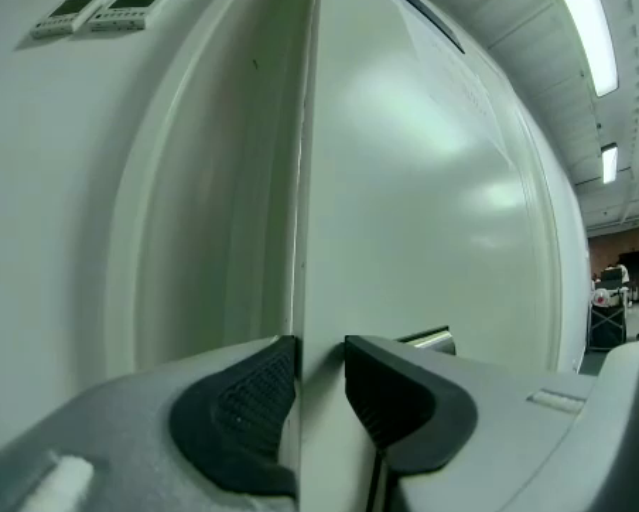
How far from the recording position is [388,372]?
0.254 feet

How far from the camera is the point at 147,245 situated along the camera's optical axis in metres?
0.110

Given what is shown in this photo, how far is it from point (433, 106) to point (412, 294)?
199mm

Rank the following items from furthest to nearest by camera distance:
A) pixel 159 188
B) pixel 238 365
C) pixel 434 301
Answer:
1. pixel 434 301
2. pixel 159 188
3. pixel 238 365

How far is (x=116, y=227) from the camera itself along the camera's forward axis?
0.347 feet

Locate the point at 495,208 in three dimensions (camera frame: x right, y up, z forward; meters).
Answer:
(0.220, 0.054, 0.218)

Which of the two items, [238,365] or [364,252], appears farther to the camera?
[364,252]

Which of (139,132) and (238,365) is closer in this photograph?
(238,365)

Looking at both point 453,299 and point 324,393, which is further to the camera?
point 453,299

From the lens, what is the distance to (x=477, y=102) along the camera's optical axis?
0.262m

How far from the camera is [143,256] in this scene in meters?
0.110

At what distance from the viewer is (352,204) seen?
123mm

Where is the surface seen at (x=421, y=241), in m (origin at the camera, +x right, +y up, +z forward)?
(0.073, 0.010, 0.144)

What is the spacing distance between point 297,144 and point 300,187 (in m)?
0.028

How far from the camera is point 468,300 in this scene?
166 mm

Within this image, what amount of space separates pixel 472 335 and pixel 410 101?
0.226 m

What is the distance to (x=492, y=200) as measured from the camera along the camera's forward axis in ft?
0.711

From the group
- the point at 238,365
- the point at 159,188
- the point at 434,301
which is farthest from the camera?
the point at 434,301

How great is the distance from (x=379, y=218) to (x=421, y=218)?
0.040 meters

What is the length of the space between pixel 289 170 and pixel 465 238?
163mm

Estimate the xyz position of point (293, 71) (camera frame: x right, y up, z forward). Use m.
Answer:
(-0.019, 0.135, 0.122)

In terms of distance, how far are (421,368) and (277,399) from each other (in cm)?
6.7

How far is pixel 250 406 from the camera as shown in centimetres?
7.2
